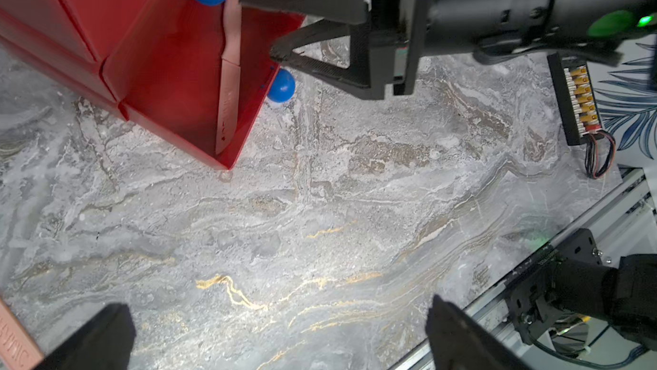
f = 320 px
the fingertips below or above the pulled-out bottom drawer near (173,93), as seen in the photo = below
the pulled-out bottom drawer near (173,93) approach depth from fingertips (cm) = 22.5
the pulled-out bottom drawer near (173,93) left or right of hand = left
